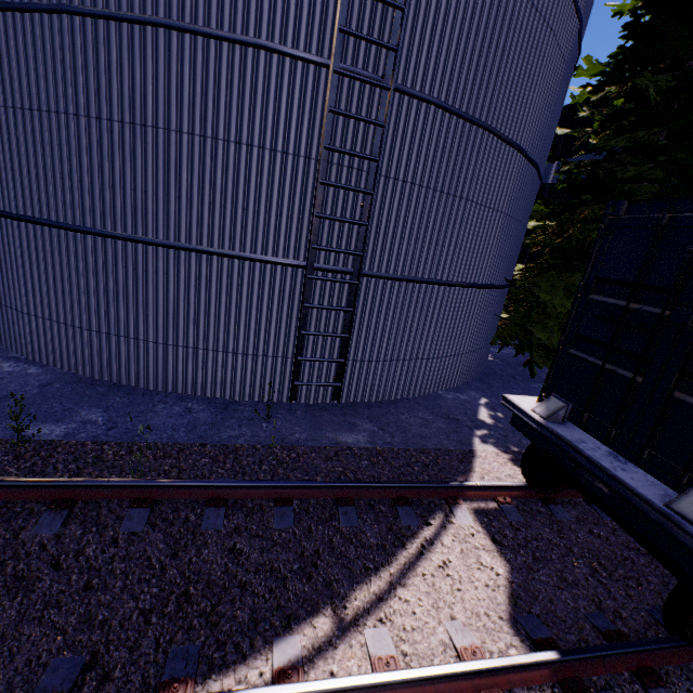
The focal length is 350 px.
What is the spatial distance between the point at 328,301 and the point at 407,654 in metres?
5.16

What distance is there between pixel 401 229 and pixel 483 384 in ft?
18.4

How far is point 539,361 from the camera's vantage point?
10.7 m

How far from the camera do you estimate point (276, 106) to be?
5.46 m

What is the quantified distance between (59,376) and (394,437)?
257 inches

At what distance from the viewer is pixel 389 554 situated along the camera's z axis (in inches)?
150

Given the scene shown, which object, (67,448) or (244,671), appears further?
(67,448)

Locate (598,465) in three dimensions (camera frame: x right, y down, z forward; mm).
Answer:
(2546, 1199, 3504)

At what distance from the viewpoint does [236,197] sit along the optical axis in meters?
5.78

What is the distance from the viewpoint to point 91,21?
5.11 metres

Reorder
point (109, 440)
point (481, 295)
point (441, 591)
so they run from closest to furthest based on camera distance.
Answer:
point (441, 591)
point (109, 440)
point (481, 295)

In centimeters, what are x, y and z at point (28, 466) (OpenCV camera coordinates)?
(-386, 145, 420)

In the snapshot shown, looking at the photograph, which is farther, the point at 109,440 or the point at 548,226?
the point at 548,226

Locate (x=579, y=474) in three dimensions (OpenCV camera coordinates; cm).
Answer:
(259, 142, 385)

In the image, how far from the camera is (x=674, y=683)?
3014 millimetres

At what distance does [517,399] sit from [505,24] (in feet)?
22.2

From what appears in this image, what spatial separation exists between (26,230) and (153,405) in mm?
3949

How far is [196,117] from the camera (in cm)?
541

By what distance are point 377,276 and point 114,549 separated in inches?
220

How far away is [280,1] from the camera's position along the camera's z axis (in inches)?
199

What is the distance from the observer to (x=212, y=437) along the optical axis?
558 cm

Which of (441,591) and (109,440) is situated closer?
(441,591)

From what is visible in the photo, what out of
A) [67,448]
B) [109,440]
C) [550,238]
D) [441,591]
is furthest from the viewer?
[550,238]
